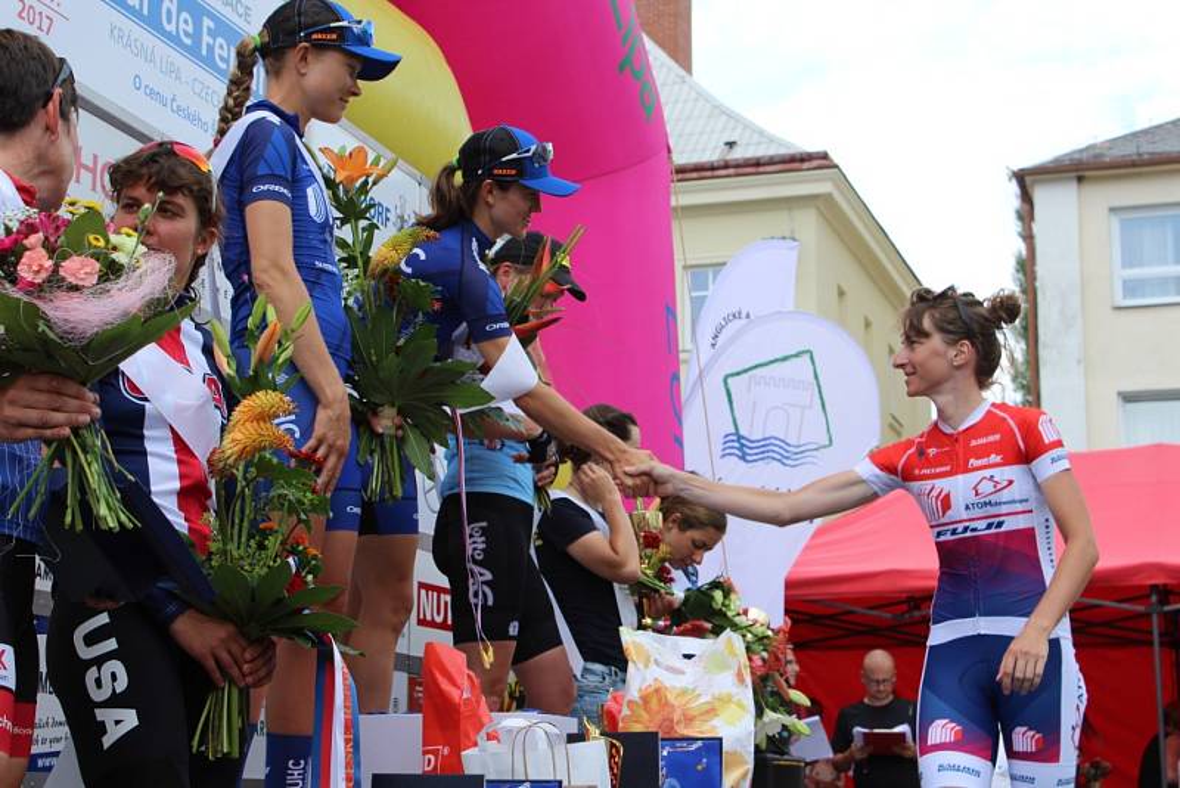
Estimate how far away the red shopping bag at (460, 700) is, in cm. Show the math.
Edge pixels: (451, 646), (451, 774)
Real size ≈ 33.5 cm
Size in the image = 774 - 646 = 128 px
Focal length ≈ 1610 px
Depth = focal length · real size / size in the image = 1610 · 33.5 / 128 = 421.4 cm
